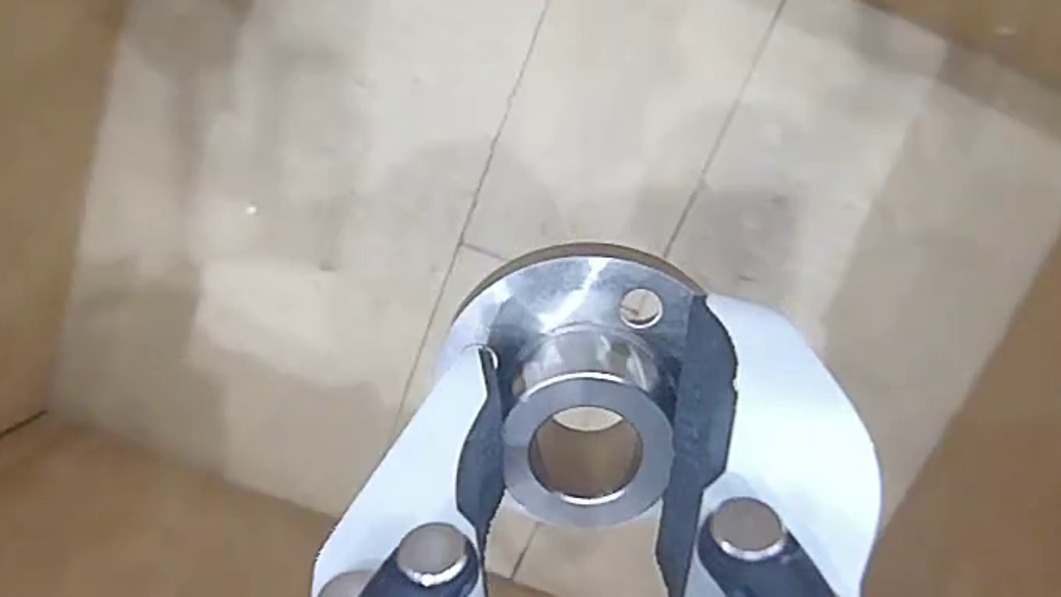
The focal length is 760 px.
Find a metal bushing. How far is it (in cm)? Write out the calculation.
Pixel: (587, 329)
Endpoints: (541, 520), (584, 246)
Span in the image = sqrt((584 - 541)^2 + (520 - 246)^2) = 277 px
Actual span ≈ 4.7 cm
Depth = focal length * actual span / span in the image = 760 * 4.7 / 277 = 12.9 cm
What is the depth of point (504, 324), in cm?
12.8
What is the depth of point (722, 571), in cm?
8.6
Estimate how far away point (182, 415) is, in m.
0.258
